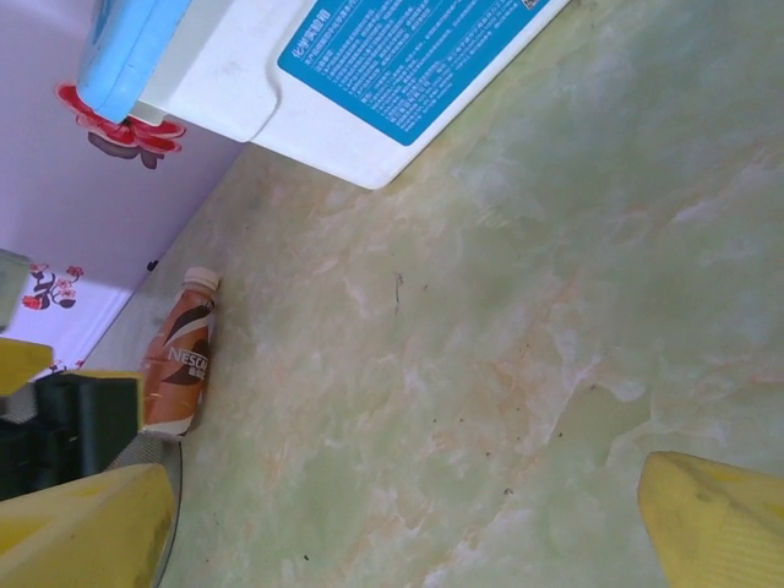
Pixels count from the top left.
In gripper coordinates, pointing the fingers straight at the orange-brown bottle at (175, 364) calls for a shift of 19.9 centimeters to the left and 16.3 centimeters down.
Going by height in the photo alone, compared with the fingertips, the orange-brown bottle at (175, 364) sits higher.
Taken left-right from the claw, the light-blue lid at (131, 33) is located 10.8 centimeters to the left.
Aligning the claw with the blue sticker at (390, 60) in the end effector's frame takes 0.5 centimeters to the left and 7.9 centimeters up.
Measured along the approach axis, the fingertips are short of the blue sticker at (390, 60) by 21.0 centimeters.
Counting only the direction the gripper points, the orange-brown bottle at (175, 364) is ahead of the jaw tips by 29.1 centimeters.
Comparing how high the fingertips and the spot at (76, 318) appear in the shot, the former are lower.
